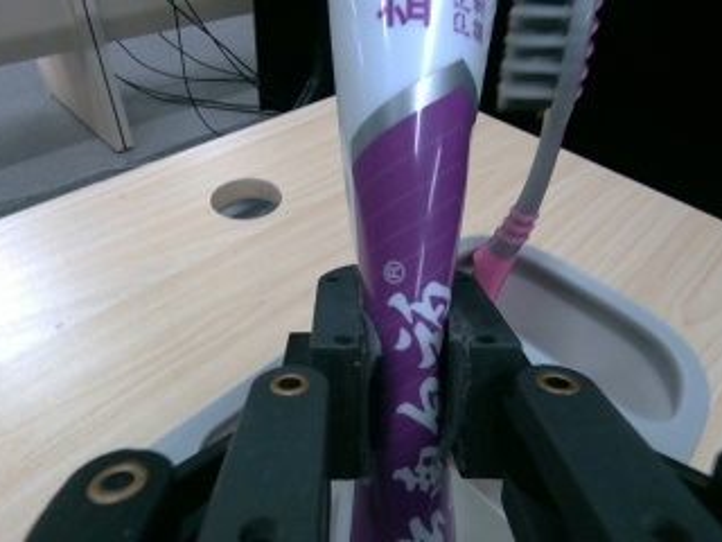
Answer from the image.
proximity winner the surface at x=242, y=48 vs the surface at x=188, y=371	surface at x=188, y=371
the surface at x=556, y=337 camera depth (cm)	27.3
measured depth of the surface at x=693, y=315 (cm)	29.2
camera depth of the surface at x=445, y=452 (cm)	8.2
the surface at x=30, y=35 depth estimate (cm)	122.5
